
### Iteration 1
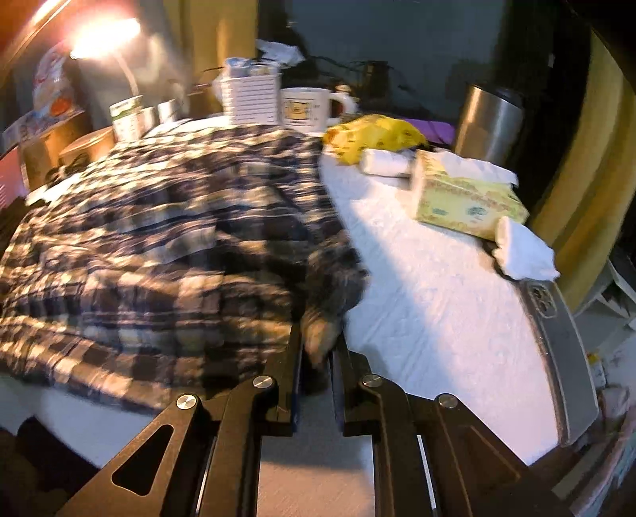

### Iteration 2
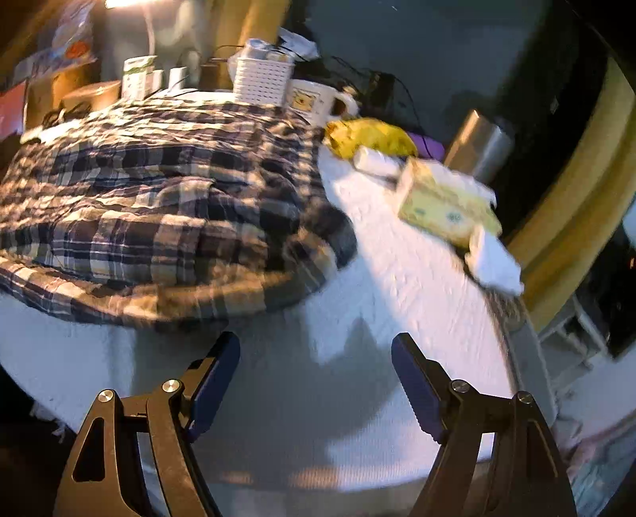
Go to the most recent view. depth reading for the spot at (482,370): 0.152 m

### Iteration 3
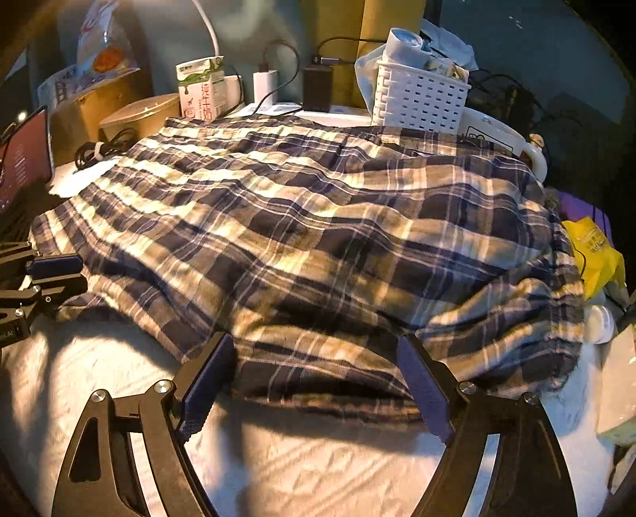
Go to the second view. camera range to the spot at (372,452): 0.103 m
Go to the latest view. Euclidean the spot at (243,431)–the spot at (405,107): 0.285 m
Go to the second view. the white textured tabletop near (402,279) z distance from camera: 0.193 m
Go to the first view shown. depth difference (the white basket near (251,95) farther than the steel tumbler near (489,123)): 0.140 m
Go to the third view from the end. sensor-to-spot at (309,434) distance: 0.108 m
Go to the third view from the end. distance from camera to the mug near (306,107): 0.363 m
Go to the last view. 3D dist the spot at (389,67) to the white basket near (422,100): 0.046 m
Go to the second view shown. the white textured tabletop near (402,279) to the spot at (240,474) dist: 0.178 m
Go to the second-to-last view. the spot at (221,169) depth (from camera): 0.176 m
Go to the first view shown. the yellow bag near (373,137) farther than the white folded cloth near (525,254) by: 0.108 m
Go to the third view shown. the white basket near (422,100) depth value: 0.180 m
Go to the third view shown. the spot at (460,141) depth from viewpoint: 0.157 m
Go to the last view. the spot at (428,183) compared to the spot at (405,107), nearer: the spot at (428,183)
